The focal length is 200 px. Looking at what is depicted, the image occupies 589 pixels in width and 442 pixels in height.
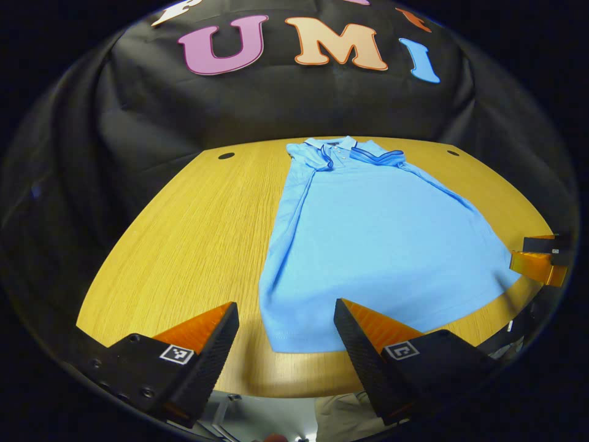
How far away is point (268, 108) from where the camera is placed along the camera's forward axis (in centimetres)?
55.9

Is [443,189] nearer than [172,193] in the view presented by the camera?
Yes

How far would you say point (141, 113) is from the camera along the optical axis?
45.1 cm

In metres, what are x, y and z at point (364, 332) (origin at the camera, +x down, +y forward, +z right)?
(0.073, 0.092, 0.042)

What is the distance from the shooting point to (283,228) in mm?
272

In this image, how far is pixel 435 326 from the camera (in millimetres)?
133

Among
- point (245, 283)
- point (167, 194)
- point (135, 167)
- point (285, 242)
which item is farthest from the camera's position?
point (135, 167)

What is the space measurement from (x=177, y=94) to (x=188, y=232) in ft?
1.991

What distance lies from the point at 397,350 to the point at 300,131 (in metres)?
0.703

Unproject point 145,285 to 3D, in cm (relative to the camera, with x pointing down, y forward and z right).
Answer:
(9.9, 19.7, -20.2)

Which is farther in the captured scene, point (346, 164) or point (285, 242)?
point (346, 164)

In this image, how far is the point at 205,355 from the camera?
0.220 feet

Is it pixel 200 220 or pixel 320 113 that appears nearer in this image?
pixel 200 220

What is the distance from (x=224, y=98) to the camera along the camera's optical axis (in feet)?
1.683

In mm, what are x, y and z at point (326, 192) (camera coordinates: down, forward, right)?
(-57, 339, 57)

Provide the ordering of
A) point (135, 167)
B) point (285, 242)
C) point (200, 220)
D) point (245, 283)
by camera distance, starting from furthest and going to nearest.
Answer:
point (135, 167), point (200, 220), point (285, 242), point (245, 283)

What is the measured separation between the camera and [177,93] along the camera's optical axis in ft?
1.485

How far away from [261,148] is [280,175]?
0.237 meters

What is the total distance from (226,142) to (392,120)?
0.619 meters

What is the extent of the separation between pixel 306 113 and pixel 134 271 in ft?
2.239

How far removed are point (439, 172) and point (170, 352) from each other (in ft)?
2.002

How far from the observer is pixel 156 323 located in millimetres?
155

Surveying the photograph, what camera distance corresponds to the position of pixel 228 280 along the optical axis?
8.29 inches
